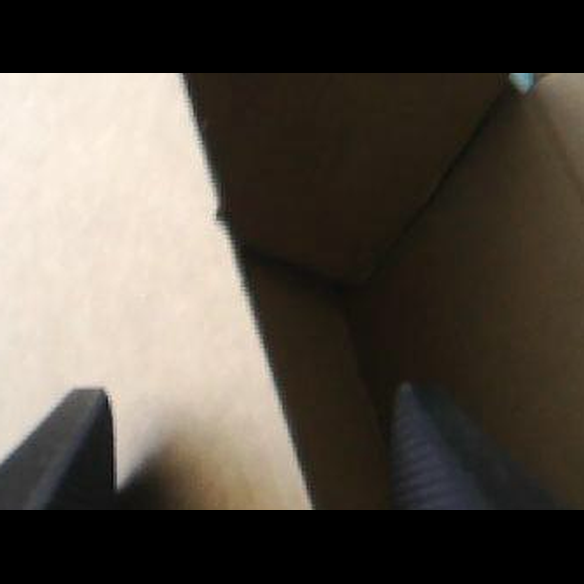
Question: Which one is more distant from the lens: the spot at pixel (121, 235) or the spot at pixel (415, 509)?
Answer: The spot at pixel (121, 235)

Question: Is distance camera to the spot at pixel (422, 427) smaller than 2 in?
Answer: No

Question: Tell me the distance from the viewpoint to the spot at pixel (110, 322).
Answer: Roughly 5.2 in

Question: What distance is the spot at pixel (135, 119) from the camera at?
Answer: Roughly 5.3 in

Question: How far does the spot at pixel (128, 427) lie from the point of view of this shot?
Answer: Roughly 4.9 in

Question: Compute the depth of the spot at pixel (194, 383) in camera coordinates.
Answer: Roughly 4.6 in

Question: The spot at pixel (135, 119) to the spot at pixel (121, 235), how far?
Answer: Roughly 0.7 in

